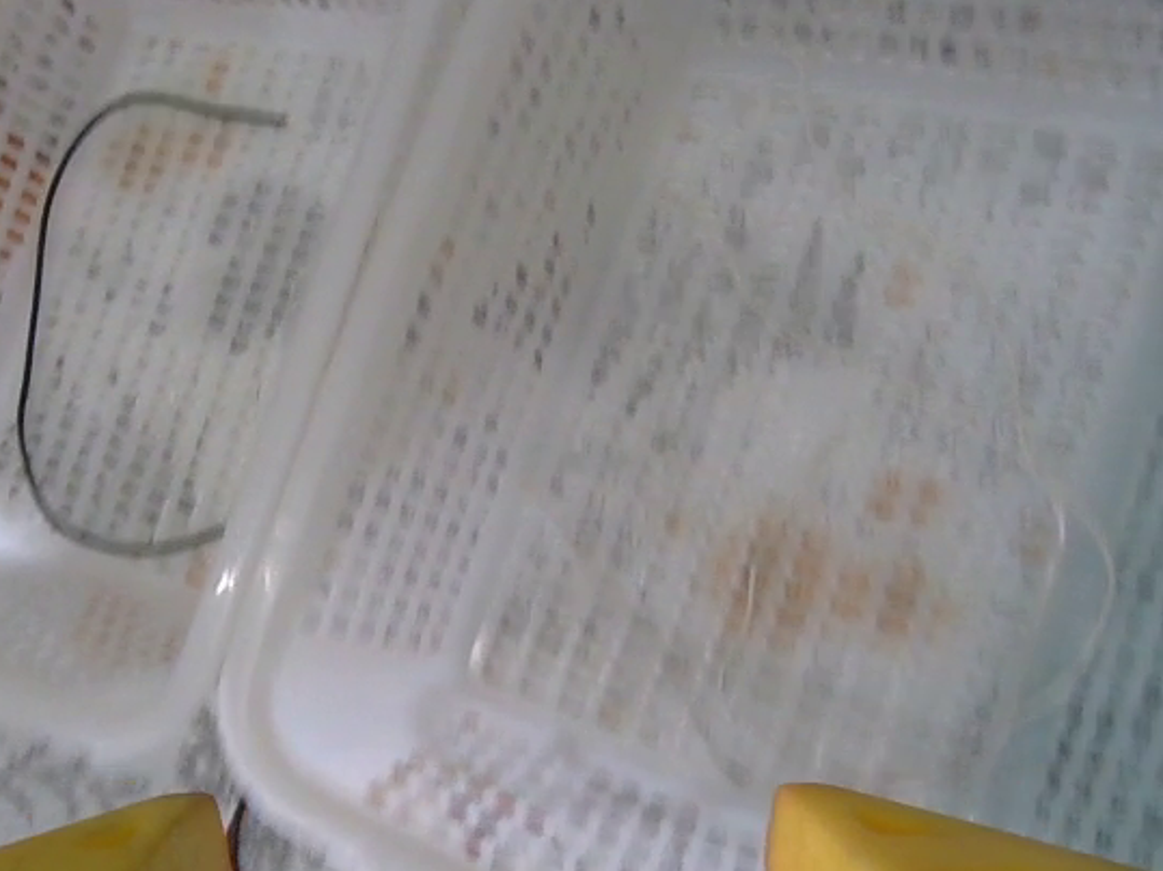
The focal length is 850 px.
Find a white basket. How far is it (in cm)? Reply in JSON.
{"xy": [732, 389], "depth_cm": 31.9}
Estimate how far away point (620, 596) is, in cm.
31.7
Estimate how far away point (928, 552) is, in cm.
28.8
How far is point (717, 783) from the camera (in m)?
0.297
